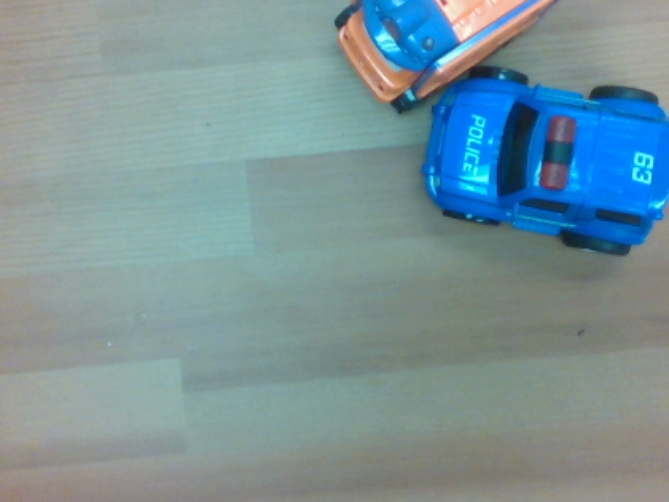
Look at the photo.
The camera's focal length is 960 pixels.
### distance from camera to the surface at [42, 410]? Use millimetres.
413 mm

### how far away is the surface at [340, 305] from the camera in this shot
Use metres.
0.412 m

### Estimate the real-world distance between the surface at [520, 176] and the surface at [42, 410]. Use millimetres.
221 mm

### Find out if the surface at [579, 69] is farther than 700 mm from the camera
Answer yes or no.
no

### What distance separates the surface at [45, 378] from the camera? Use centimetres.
41.3 cm

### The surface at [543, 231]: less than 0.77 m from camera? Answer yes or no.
yes

